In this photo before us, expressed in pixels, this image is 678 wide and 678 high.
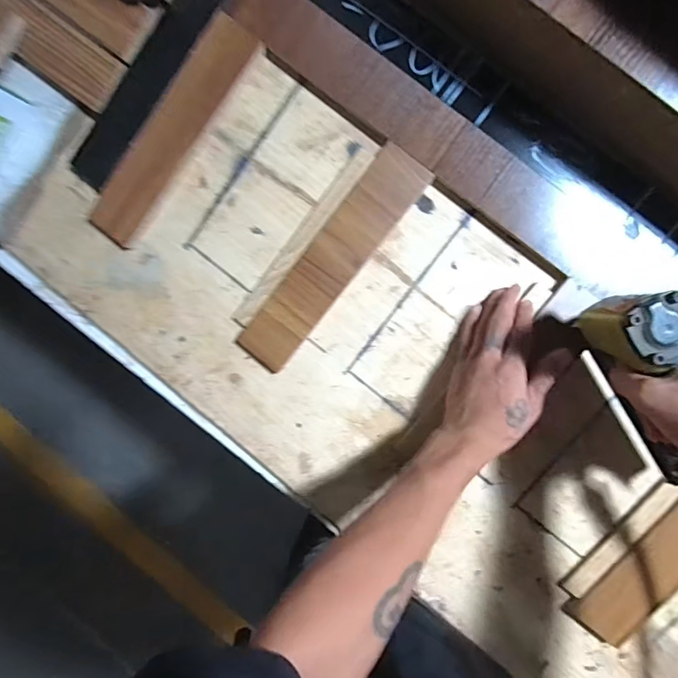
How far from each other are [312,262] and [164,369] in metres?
0.224

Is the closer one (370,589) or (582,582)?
(370,589)

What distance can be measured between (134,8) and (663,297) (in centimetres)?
58.9

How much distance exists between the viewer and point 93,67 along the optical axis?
49.2 centimetres

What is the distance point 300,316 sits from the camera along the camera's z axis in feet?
1.583

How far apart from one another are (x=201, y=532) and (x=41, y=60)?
1.261m

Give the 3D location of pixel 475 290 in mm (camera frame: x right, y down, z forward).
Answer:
(147, -52, 473)

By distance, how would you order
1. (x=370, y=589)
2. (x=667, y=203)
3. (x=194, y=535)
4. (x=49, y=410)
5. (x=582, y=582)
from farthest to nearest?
(x=49, y=410)
(x=194, y=535)
(x=582, y=582)
(x=667, y=203)
(x=370, y=589)

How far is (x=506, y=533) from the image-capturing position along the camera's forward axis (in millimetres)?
488

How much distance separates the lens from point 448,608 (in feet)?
1.649

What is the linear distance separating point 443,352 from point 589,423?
170mm

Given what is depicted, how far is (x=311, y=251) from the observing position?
18.91 inches

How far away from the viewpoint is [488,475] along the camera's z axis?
489 millimetres

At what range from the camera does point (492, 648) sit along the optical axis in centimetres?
49.7

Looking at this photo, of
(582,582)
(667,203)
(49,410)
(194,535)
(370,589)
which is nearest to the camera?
(370,589)

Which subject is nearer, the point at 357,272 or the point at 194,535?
the point at 357,272

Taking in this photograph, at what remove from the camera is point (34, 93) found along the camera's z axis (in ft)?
1.667

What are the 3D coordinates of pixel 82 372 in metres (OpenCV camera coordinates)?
(-0.847, 0.111, 1.441)

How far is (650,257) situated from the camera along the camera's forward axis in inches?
17.05

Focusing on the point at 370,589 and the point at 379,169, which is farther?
the point at 379,169

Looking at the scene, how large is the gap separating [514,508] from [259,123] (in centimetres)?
51.4

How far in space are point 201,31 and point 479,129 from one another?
1.056 feet

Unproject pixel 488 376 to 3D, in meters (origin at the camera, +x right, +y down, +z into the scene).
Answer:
(0.137, 0.034, 0.402)
